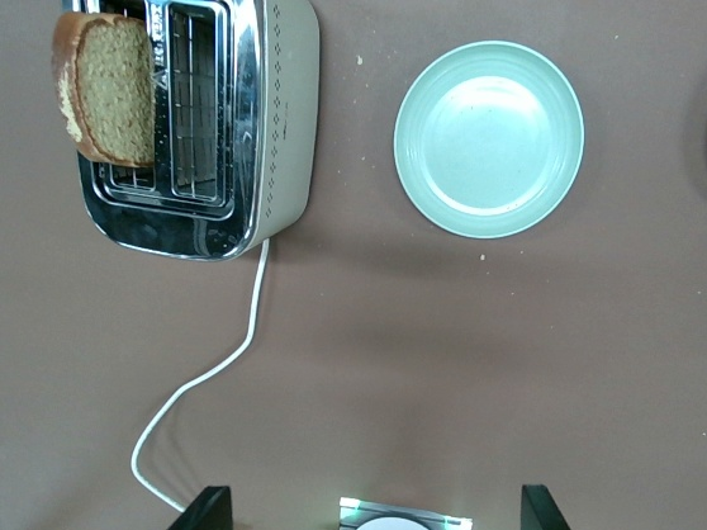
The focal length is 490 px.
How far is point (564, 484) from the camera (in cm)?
68.3
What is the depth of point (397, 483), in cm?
70.6
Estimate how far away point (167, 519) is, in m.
0.767
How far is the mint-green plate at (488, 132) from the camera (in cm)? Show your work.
Real span ≈ 19.9 cm
Edge pixels: (489, 41), (489, 237)
Span in the image = 237 - 41 = 196 px
Distance = focal length * real span / span in the image = 490 * 19.9 / 196 = 49.8 cm
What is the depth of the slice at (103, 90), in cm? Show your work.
Real span ≈ 7.1 cm
Edge pixels: (57, 90), (152, 90)
Span in the image = 152 - 57 = 95 px
Distance = focal length * real span / span in the image = 490 * 7.1 / 95 = 36.6 cm
